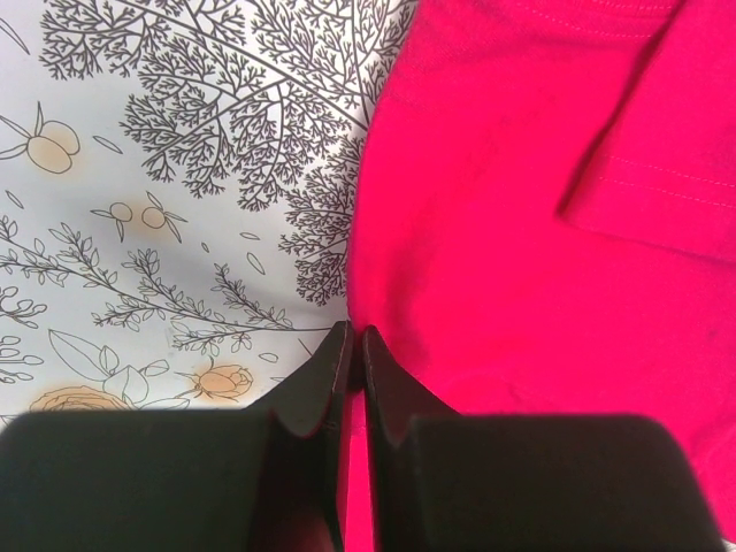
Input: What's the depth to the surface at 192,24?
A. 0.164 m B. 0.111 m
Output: B
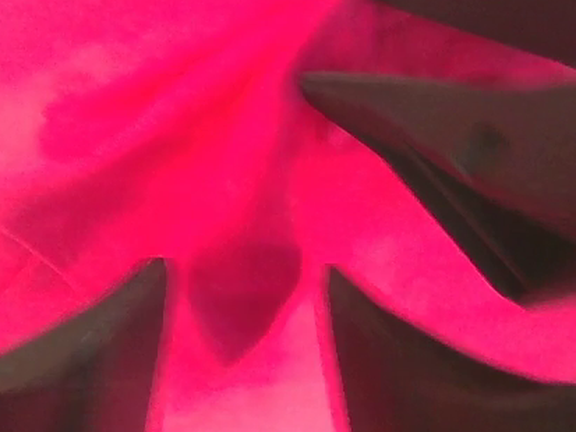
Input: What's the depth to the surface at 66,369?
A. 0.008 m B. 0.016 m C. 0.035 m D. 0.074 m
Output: D
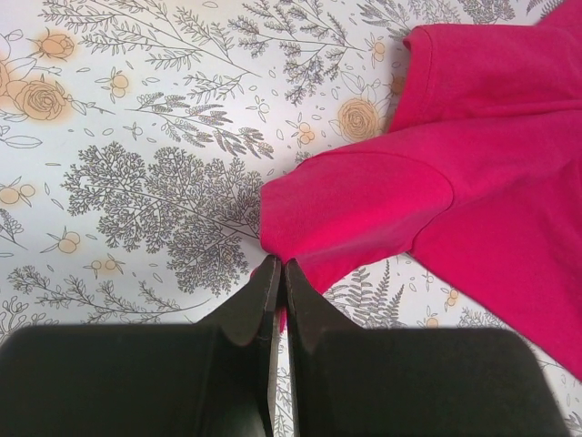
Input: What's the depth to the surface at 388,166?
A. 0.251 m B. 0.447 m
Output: A
